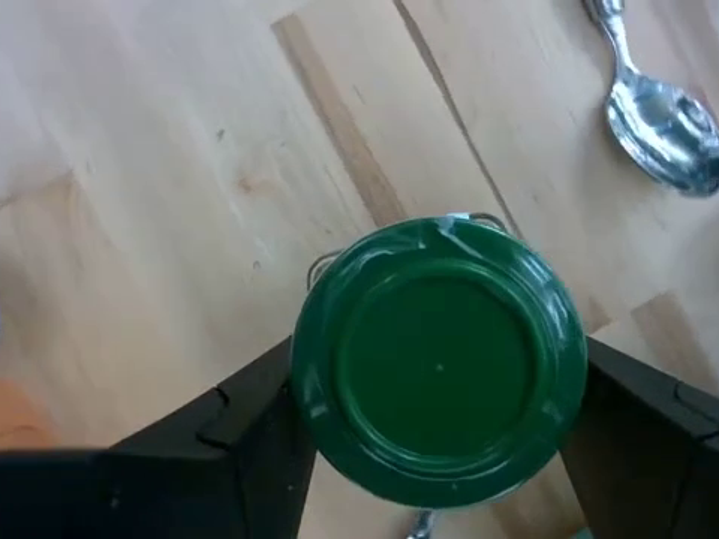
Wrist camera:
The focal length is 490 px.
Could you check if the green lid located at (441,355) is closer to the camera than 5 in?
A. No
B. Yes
B
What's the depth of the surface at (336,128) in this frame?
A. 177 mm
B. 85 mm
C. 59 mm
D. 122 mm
A
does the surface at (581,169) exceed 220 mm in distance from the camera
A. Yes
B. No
B
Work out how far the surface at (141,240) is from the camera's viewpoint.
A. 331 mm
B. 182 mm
B
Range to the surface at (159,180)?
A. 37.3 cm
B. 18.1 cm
B
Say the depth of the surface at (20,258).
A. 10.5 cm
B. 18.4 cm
B
